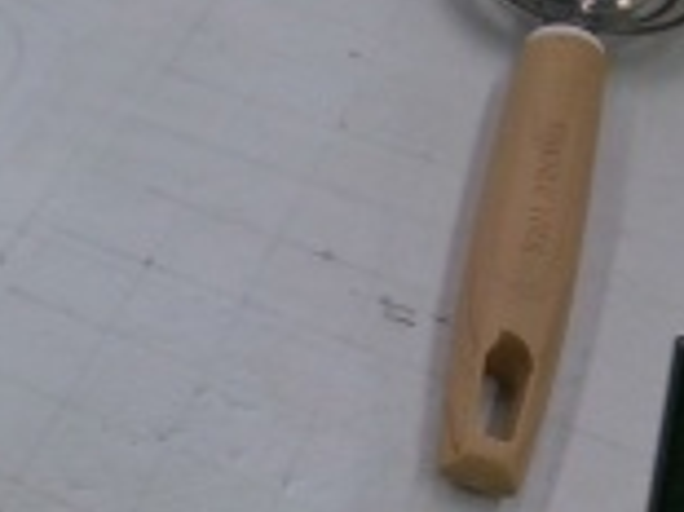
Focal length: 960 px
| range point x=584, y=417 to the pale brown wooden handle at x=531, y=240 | 1.5 inches |
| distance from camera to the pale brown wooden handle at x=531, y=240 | 8.3 inches |
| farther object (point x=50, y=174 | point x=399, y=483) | point x=50, y=174 |
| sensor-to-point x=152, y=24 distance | 10.4 inches |
